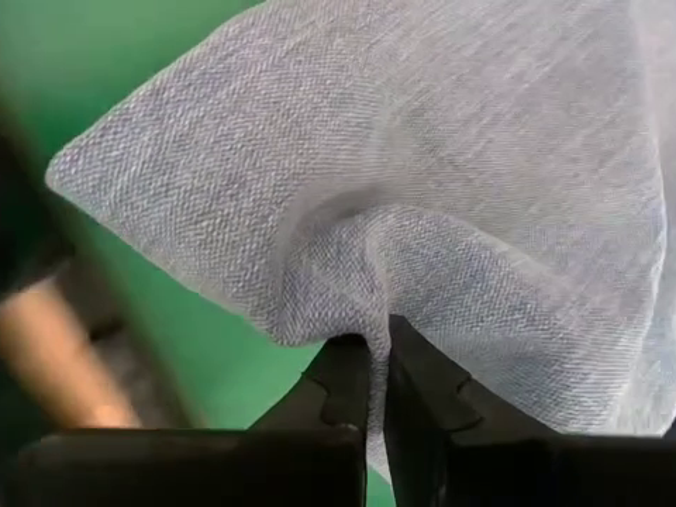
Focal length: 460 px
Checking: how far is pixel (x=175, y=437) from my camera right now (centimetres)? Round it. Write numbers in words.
three centimetres

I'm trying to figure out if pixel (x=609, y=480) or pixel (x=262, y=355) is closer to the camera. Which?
pixel (x=609, y=480)

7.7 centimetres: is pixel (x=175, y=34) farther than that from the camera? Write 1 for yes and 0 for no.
1

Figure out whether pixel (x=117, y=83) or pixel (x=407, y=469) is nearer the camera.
pixel (x=407, y=469)

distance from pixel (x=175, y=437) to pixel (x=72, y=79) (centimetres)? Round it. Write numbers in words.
twenty centimetres

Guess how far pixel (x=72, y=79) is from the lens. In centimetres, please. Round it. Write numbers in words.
eighteen centimetres

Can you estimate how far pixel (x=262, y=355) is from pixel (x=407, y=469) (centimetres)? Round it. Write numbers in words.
twenty centimetres

